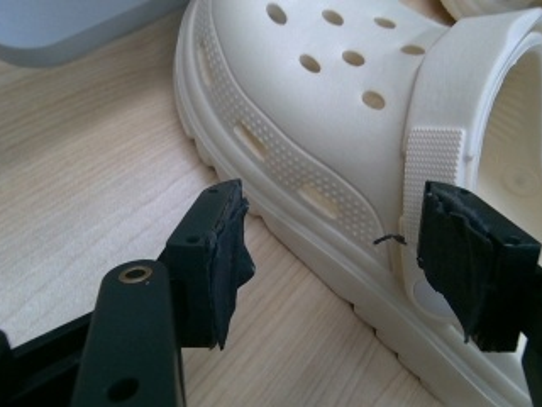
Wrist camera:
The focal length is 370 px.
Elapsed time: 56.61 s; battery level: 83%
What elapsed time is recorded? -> The recorded elapsed time is 56.61 s.
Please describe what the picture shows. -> The picture shows the two dark jaws of an open gripper in front of an off-white clog on a light wood-grain surface, with part of a second clog and a grey object at the upper edges.
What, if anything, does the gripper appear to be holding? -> The gripper does not appear to be holding anything, as its jaws are open.
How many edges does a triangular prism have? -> A triangular prism has nine edges.
Need the camera-distance difference: pixel (180, 141) minus pixel (390, 173). -> Roughly 5.7 cm
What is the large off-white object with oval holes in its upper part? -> It is a clog-style shoe.
Out of pixel (222, 246) and the strap at (436, 144), which is closer in? -> Pixel (222, 246)
